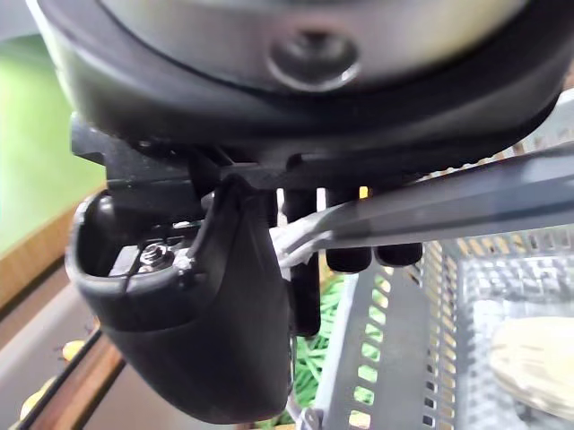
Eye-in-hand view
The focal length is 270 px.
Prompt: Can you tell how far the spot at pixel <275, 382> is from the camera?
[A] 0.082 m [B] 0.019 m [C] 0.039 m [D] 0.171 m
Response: [A] 0.082 m

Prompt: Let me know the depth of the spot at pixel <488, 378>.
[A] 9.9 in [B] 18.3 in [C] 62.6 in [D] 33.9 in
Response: [A] 9.9 in

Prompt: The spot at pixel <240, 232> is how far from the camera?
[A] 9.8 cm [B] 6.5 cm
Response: [B] 6.5 cm

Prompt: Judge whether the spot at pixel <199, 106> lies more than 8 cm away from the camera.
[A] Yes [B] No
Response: [B] No

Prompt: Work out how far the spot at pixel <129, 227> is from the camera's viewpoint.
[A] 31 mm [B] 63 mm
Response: [B] 63 mm

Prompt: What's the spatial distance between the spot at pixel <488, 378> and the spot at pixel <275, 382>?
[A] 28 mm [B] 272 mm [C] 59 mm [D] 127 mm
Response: [B] 272 mm

